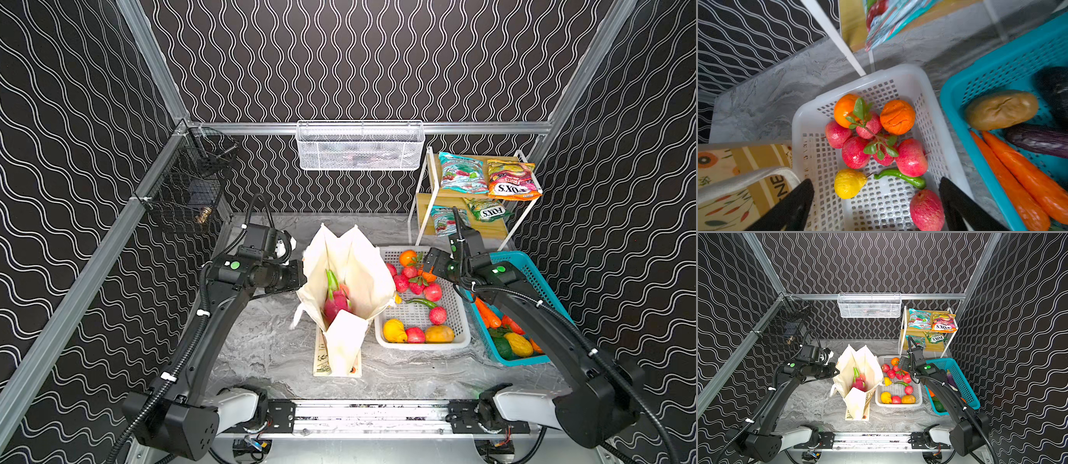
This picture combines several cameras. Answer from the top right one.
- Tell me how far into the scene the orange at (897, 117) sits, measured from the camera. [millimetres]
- That's 240 mm.
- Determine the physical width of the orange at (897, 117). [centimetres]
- Around 6.5 cm, I'd say.
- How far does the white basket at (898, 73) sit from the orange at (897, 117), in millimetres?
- 73 mm or so.
